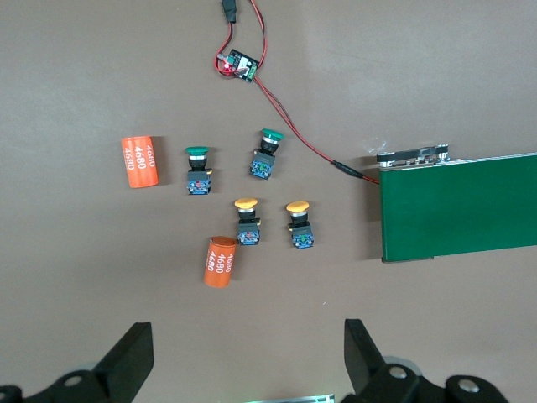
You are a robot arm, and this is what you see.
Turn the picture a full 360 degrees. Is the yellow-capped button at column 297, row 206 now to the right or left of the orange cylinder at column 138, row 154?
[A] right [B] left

[A] right

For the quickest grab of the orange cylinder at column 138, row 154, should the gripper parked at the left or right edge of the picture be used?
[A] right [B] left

[B] left

